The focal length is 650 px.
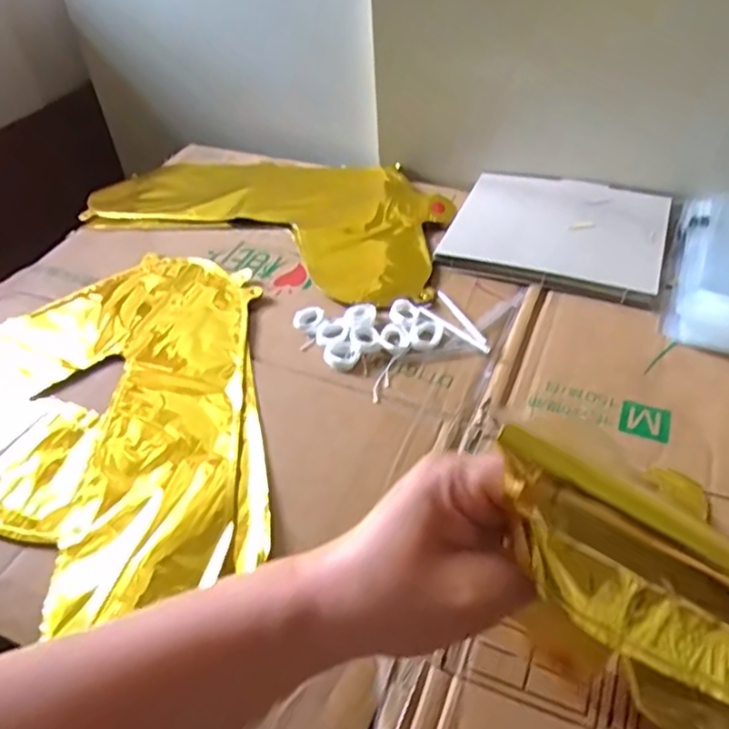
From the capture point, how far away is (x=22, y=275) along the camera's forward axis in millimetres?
636

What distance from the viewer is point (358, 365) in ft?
1.689

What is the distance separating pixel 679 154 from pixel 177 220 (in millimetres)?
549

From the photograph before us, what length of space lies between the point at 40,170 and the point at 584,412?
2.295ft

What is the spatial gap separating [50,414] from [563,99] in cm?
58.2

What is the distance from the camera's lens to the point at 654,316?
0.538m

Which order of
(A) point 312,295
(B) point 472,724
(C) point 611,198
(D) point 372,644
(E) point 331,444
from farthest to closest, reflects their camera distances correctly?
(C) point 611,198
(A) point 312,295
(E) point 331,444
(B) point 472,724
(D) point 372,644

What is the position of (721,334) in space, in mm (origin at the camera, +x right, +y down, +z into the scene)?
(285, -24, 517)

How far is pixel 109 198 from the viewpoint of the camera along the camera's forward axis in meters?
0.736

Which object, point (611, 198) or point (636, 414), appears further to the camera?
point (611, 198)

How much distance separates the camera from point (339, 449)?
460 mm

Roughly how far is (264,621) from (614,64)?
65.3 centimetres

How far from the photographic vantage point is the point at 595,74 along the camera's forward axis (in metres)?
0.671

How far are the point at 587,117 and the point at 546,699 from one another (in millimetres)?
582

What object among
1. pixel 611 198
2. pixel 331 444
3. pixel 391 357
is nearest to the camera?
pixel 331 444

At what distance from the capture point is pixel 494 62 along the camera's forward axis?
675 mm

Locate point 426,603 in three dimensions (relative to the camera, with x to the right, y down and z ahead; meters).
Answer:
(0.022, 0.085, 0.230)

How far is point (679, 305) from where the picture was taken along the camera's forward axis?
1.729 feet

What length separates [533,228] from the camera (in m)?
0.636

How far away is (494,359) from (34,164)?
62.2 cm

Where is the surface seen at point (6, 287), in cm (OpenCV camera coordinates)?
(-34.4, -7.4, 62.2)

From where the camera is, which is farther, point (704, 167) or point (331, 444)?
point (704, 167)

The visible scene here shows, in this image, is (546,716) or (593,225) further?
(593,225)
